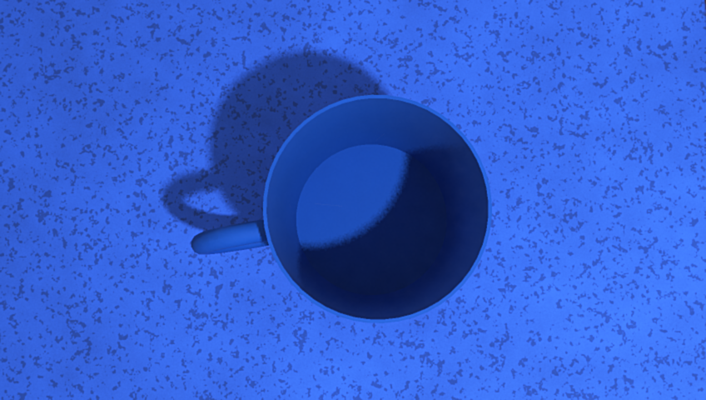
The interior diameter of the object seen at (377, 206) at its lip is 9.4 cm.
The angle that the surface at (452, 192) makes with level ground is 85 degrees.
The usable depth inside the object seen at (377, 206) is 8.5 cm.
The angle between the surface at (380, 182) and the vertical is 90 degrees.
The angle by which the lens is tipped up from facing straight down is 5 degrees.
